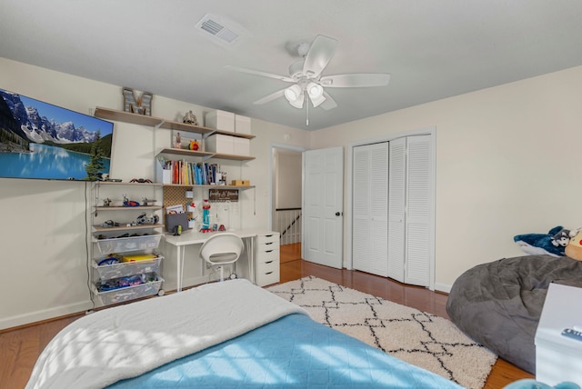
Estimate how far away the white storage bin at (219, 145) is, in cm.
359.6
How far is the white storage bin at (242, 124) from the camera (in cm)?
376.8
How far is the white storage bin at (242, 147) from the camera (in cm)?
376.8
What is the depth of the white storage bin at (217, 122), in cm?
358.6
